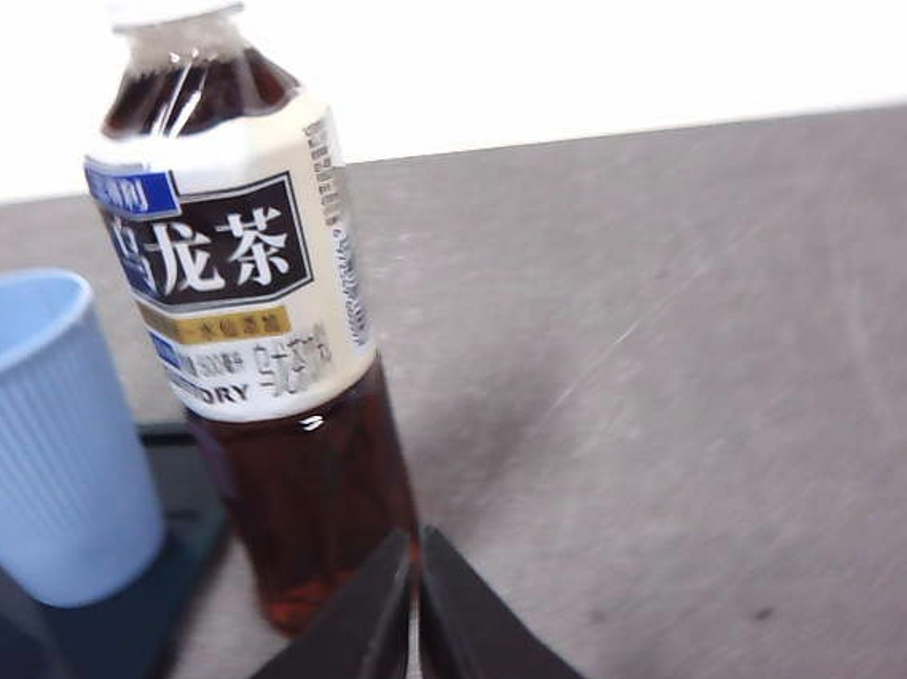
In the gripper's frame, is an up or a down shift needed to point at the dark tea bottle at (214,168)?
up

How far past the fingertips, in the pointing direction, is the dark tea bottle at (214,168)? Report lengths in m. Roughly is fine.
0.05 m

